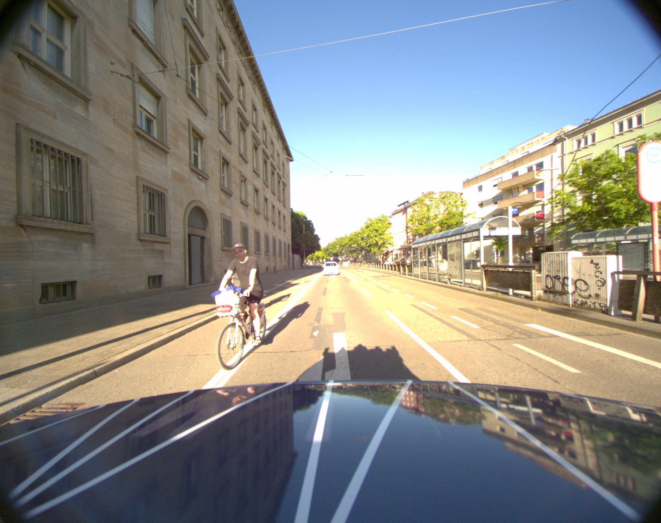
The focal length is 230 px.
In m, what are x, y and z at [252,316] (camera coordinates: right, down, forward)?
(-1.35, 0.88, 3.96)

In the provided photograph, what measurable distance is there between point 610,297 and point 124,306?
1383 cm

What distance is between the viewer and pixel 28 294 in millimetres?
5678

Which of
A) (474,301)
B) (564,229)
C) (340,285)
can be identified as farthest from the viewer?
(564,229)

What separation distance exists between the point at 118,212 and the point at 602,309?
1425 centimetres

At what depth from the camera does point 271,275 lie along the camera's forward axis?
82.3 ft

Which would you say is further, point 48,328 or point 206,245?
point 206,245

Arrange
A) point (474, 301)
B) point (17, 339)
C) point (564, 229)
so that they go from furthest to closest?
point (564, 229)
point (474, 301)
point (17, 339)

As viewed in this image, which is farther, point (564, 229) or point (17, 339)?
point (564, 229)

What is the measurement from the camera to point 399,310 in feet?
24.6

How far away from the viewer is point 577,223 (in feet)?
88.2

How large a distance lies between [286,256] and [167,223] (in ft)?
83.8

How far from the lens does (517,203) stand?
32.1 metres

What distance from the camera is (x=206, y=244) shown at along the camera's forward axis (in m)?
14.1

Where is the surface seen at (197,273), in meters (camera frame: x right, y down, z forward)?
(-7.60, 0.53, 13.10)

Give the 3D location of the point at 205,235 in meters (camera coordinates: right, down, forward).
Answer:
(-7.61, -1.75, 14.02)

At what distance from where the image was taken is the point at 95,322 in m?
6.13

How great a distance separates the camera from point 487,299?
8.44 m

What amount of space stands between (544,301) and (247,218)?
776 inches

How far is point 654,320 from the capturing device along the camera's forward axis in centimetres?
446

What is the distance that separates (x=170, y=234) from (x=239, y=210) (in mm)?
8473

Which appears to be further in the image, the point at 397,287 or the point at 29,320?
the point at 397,287

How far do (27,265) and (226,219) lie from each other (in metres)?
10.9
